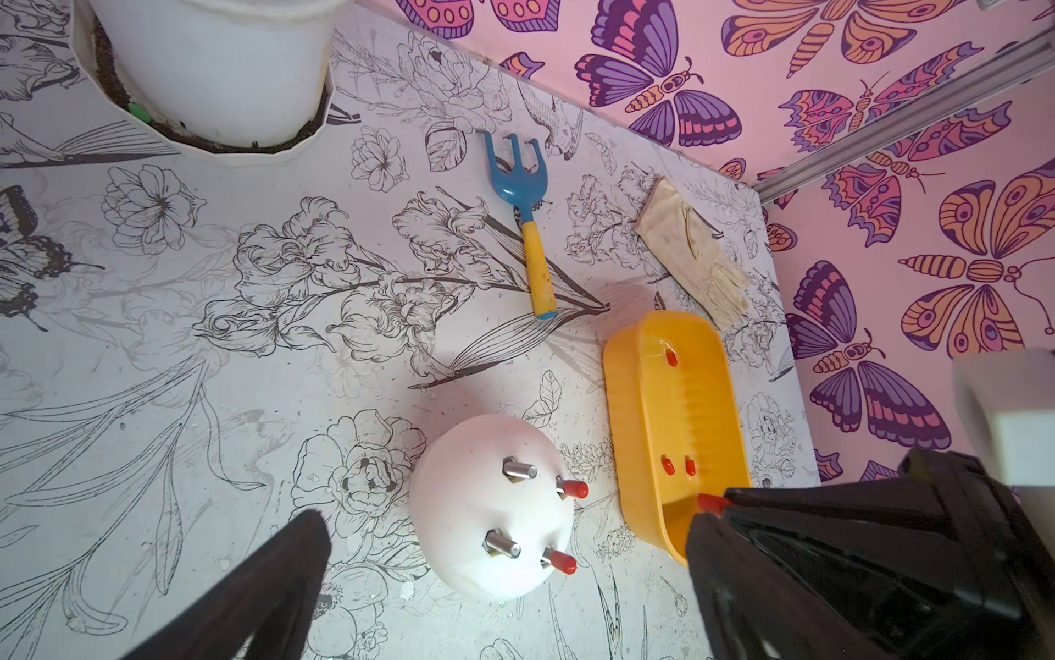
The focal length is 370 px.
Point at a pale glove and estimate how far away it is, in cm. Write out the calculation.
Location: (672, 227)
Edges: (647, 200), (744, 313)
Size in the image = sqrt((744 - 647)^2 + (313 - 200)^2) = 149 px
True size ≈ 24.8 cm
Distance from the camera = focal length * true size / size in the image = 370 * 24.8 / 149 = 61.6 cm
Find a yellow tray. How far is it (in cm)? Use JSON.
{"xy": [672, 406], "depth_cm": 49.1}
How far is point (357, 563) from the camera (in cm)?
27.8
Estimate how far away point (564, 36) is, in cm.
46.7
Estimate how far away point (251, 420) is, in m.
0.27
